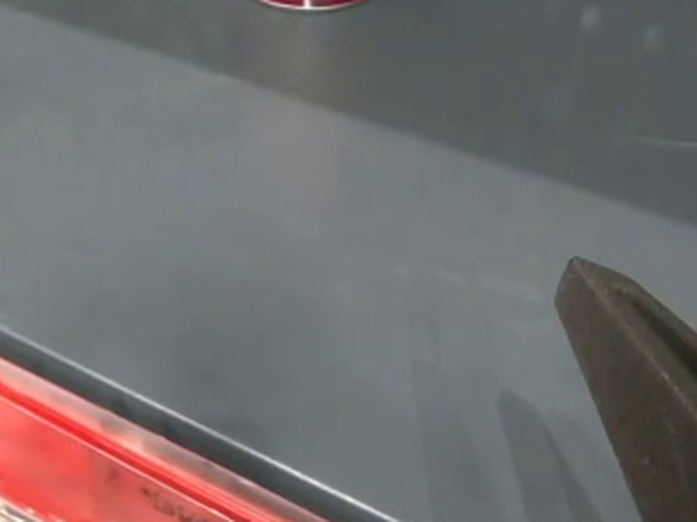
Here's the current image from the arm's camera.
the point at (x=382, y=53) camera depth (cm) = 27
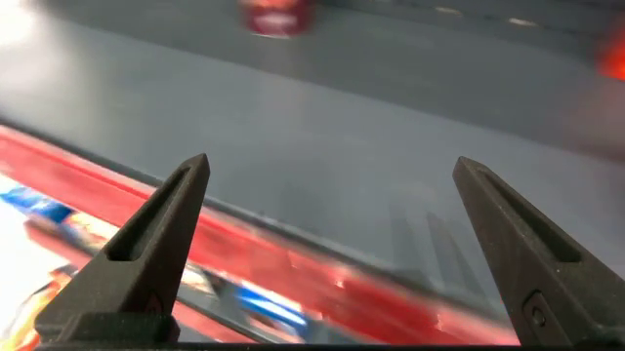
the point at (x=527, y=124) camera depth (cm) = 22
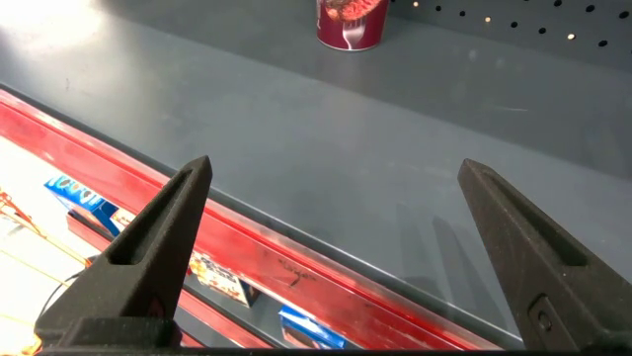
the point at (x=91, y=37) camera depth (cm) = 30
